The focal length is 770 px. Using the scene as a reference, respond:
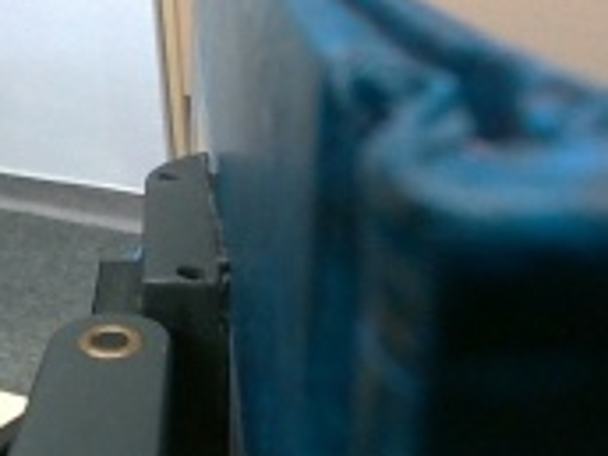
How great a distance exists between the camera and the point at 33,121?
5.457ft

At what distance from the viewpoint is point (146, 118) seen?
1598 mm

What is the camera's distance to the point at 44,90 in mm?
1605

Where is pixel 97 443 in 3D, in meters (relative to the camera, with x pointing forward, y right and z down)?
(0.065, -0.018, 0.018)

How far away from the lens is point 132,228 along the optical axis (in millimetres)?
1727

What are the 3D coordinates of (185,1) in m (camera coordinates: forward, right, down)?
(1.439, -0.229, -0.437)

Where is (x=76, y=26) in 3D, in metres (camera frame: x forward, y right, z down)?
(1.502, -0.467, -0.414)

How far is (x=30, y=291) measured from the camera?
5.020 ft

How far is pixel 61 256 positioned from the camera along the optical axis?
162.9 cm

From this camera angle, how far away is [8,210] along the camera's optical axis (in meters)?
1.77

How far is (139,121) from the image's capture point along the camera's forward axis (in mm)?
1606

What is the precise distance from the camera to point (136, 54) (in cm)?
151.1
